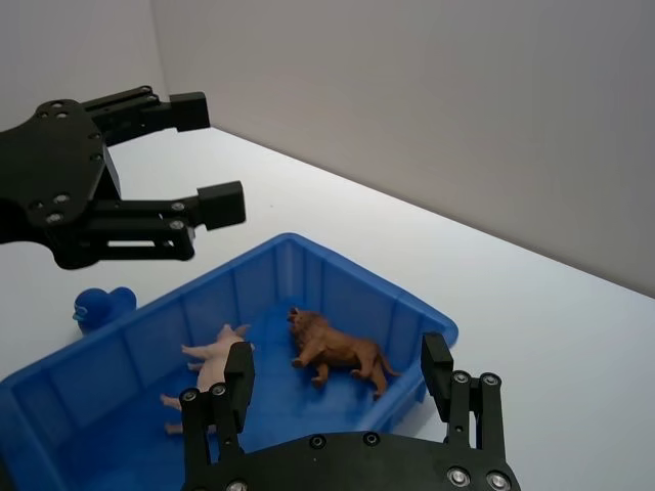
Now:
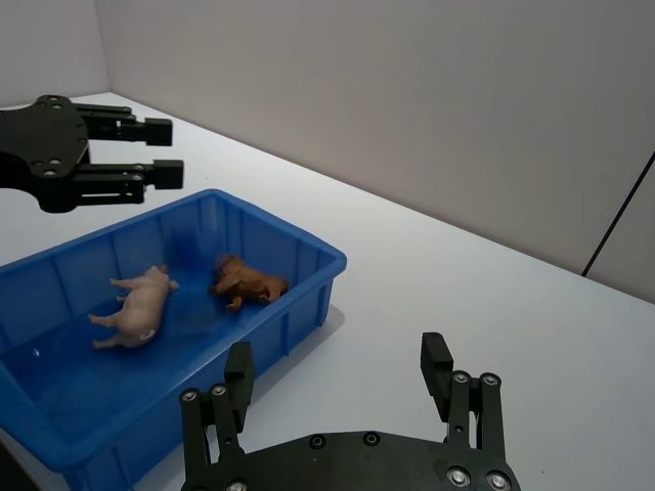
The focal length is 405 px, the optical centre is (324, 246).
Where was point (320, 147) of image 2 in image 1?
[396, 171]
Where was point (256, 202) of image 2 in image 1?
[329, 236]
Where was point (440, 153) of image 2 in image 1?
[544, 180]
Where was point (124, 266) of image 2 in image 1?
[196, 331]
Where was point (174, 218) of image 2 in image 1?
[249, 271]
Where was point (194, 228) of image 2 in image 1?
[270, 279]
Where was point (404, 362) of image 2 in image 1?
[530, 457]
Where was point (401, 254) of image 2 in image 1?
[503, 302]
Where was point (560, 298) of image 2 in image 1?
out of view
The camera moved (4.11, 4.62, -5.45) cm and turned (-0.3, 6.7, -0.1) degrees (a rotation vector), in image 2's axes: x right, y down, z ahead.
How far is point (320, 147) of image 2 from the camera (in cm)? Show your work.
Match in image 1: (396, 171)
Lens distortion: small
Without the rotation = (396, 171) rotated by (0.3, -6.7, 0.1) degrees = (348, 170)
Parallax in x = 348 - 320 = 28 px
Pixels from centre = 348 - 324 = 24 px
Depth = (focal length · move right - pixels from centre · move ahead) / parallax = (405 · 4.11 - 24 · (-5.45)) / 28 = (1664.55 - (-130.8)) / 28 = 1795.35 / 28 = 64.1 cm
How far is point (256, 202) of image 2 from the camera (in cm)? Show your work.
Match in image 1: (329, 236)
Lens distortion: small
Without the rotation = (329, 236) rotated by (0.3, -6.7, 0.1) degrees = (282, 234)
Parallax in y = 234 - 202 = 32 px
Pixels from centre = 234 - 246 = -12 px
Depth = (focal length · move down - pixels from centre · move ahead) / parallax = (405 · 4.62 - (-12) · (-5.45)) / 32 = (1871.1 - 65.4) / 32 = 1805.7 / 32 = 56.4 cm
